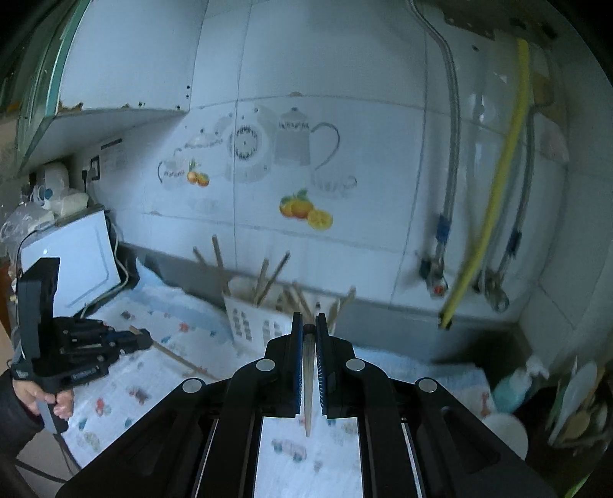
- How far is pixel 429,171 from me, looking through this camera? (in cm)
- 32 cm.
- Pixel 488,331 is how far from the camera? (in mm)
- 367 mm.
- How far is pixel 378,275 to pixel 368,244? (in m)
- 0.06 m.
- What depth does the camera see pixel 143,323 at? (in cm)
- 46 cm.
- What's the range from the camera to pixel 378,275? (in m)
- 0.42 m.
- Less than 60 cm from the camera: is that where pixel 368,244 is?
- Yes.
